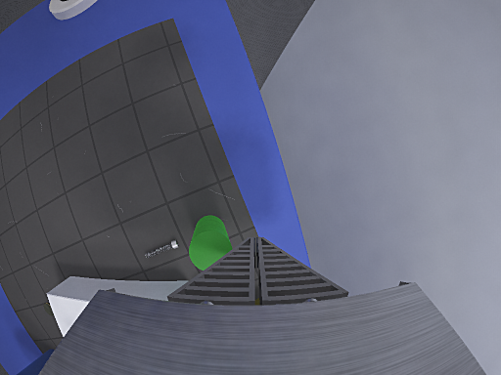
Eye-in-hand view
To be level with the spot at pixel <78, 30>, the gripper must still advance nine centimetres.
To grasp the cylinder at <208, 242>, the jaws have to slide left.
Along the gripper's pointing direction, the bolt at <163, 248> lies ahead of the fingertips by four centimetres.
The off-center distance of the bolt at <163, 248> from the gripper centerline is eight centimetres to the left.
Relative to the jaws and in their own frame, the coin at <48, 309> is twenty-five centimetres to the left, eleven centimetres down and two centimetres back.
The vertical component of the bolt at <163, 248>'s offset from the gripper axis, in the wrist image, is three centimetres down.
